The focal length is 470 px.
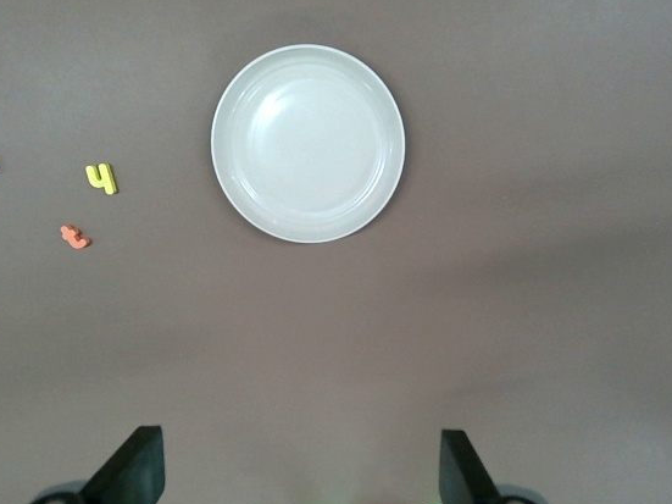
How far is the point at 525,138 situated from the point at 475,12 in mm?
136

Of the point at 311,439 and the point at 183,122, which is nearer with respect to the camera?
the point at 183,122

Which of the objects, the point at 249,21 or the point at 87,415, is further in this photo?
the point at 87,415

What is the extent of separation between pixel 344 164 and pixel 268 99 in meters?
0.102

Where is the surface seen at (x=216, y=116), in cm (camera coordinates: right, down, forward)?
(-12.0, -13.6, 47.8)

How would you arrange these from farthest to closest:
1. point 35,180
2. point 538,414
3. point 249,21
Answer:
1. point 538,414
2. point 35,180
3. point 249,21

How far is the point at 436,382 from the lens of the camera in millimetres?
590

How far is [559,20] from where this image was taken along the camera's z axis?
472mm

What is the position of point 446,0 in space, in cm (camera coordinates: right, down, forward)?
(10.9, -24.6, 46.8)

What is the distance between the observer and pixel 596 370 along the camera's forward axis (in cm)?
58.3

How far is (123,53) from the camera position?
485mm

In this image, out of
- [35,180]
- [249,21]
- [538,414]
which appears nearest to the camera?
[249,21]

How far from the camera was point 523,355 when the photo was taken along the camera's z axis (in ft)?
1.897

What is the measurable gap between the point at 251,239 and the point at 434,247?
0.209 m

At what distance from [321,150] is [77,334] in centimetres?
37.6

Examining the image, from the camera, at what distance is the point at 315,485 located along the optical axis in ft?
2.095

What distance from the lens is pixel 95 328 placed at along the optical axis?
57.4 centimetres

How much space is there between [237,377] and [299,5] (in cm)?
42.9

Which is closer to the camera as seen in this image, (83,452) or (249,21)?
(249,21)

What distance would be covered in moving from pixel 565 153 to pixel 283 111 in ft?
0.997

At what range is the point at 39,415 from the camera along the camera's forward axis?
611 mm

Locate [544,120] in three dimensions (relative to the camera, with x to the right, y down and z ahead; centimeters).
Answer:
(22.0, -13.9, 49.9)

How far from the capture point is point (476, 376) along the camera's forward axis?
1.926 feet
